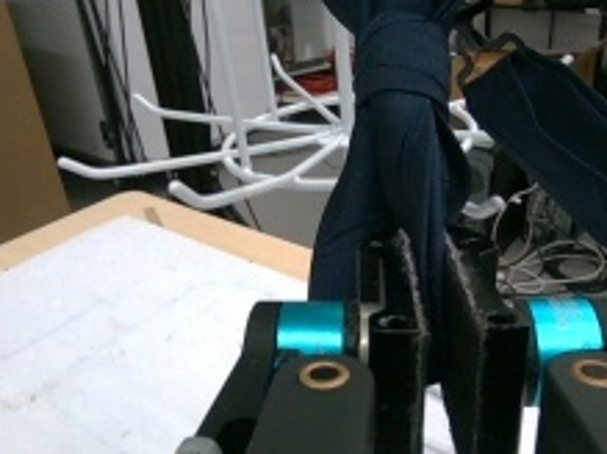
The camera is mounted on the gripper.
Find the distance between the surface at x=6, y=120 and the surface at x=375, y=128.
212.9 cm

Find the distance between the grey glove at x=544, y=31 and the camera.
No grey glove in view

how far the surface at x=90, y=65 from the surface at x=480, y=256
234.0 cm

Point to a dark navy cloth.
x=397, y=134

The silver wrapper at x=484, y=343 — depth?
Not in this picture

